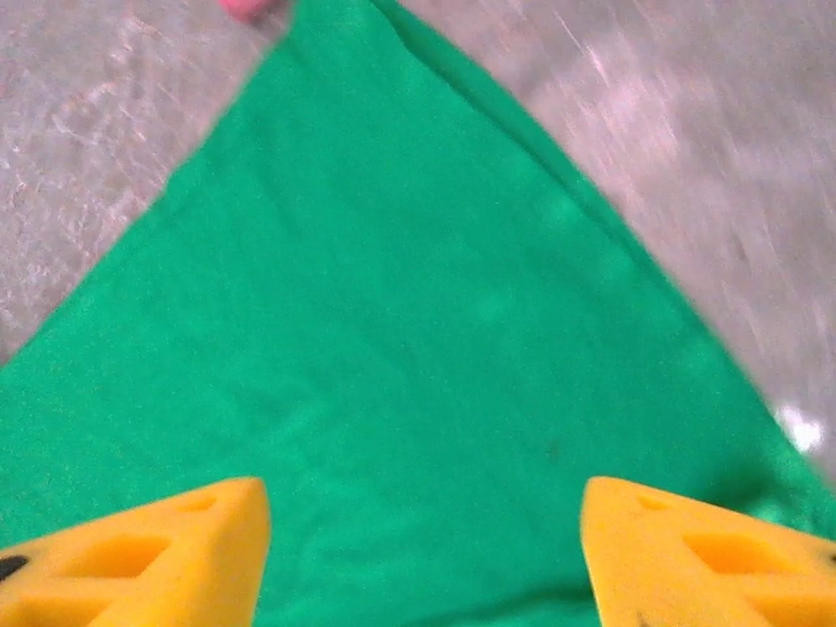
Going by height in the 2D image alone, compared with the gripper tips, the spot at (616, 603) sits lower.
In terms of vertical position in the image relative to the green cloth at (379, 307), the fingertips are further down.
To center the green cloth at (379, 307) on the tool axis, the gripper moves 2.1 cm left and 3.2 cm down.
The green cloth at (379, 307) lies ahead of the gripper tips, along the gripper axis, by 14.7 cm.
